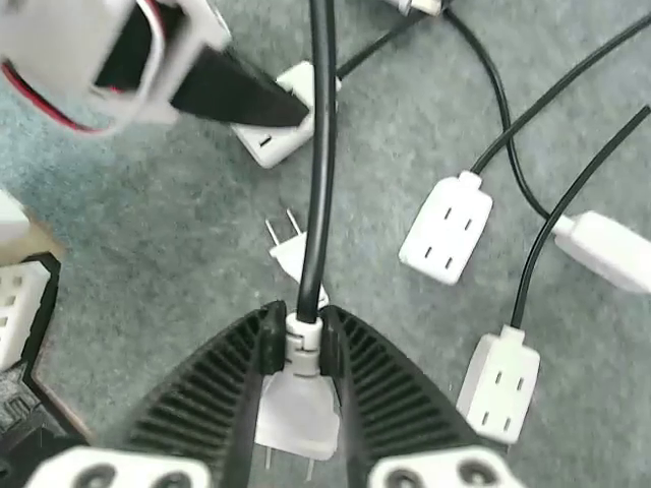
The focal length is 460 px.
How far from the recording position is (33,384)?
242 mm

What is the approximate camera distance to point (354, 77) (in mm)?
248

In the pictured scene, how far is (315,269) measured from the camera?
0.124 meters

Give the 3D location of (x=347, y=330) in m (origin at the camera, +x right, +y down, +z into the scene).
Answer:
(0.007, 0.024, 0.120)

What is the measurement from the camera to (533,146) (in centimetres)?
25.3

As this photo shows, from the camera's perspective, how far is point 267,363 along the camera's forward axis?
0.373 feet

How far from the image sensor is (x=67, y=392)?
0.807 feet

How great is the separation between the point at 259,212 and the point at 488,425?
162mm

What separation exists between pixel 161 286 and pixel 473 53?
209 mm

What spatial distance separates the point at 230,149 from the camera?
0.245 meters

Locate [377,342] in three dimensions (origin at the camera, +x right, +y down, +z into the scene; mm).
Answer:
(14, 25, 111)

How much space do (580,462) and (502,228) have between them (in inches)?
5.53

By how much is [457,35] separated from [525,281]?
5.42 inches

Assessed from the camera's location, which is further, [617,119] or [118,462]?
[617,119]

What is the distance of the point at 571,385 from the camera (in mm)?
259

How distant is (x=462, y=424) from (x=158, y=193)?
0.203 meters

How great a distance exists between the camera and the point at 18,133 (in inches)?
9.44

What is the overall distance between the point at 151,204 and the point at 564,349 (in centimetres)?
23.9

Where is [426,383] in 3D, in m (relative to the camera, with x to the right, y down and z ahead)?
(0.022, 0.030, 0.097)

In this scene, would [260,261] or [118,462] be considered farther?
[260,261]
